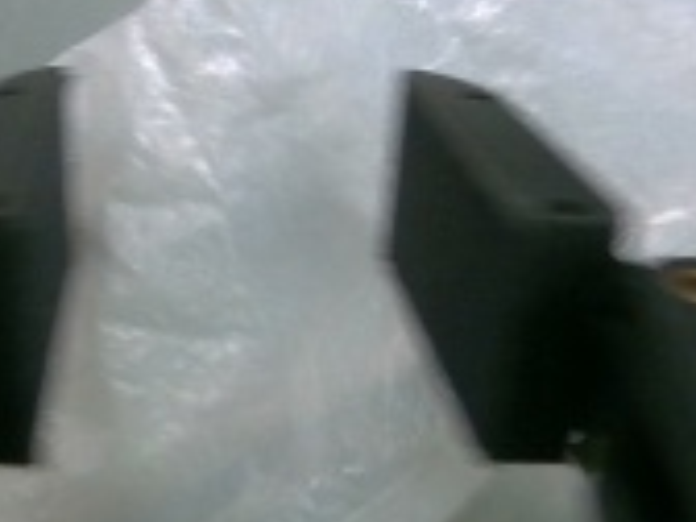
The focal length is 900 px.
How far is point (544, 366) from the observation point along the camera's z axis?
3.37 inches

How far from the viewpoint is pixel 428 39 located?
0.139 meters

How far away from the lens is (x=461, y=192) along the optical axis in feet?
0.293

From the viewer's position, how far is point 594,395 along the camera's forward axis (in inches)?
3.35

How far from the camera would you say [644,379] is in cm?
7.5

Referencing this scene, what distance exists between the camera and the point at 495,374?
0.282ft

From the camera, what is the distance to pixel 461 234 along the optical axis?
9.0 cm

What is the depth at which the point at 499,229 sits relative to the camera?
0.083m

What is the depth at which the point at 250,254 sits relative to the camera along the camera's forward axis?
0.450 feet
